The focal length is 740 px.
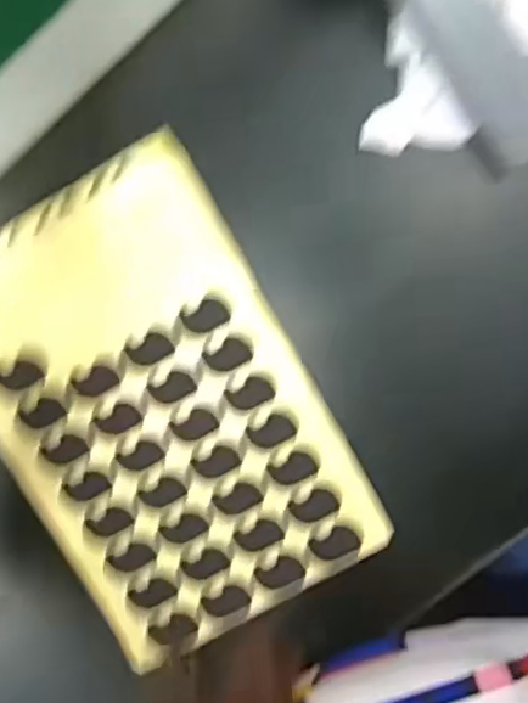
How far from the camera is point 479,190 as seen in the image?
1.791 feet

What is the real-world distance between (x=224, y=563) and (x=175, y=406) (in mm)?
86

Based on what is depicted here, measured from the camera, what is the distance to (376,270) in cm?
59.6

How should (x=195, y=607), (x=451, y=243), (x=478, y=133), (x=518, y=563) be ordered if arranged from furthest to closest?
(x=451, y=243) → (x=518, y=563) → (x=195, y=607) → (x=478, y=133)

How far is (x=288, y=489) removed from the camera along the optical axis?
0.372 meters

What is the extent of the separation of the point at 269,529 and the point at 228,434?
0.054 metres

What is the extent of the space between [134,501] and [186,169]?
6.60 inches

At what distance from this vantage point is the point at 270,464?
371 millimetres

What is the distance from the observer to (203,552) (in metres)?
0.376

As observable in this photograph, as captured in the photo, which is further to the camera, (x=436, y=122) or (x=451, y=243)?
(x=451, y=243)

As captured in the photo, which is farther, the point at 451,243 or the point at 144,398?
the point at 451,243

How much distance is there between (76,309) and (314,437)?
0.135 m

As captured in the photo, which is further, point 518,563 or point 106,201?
point 518,563

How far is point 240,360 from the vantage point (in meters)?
0.367

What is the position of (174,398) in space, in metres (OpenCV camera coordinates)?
(-0.045, 0.024, 0.372)

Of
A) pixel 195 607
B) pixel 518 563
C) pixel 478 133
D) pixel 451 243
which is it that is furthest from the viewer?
pixel 451 243

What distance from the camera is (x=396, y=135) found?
352 mm

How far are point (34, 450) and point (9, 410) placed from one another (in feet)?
0.080

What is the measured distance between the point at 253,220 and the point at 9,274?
258mm

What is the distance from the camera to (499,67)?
1.098 ft

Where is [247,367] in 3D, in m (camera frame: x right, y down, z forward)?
(-0.008, 0.008, 0.366)

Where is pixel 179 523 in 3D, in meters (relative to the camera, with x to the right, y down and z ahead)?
(-0.044, 0.089, 0.376)

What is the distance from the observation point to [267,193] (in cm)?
57.9
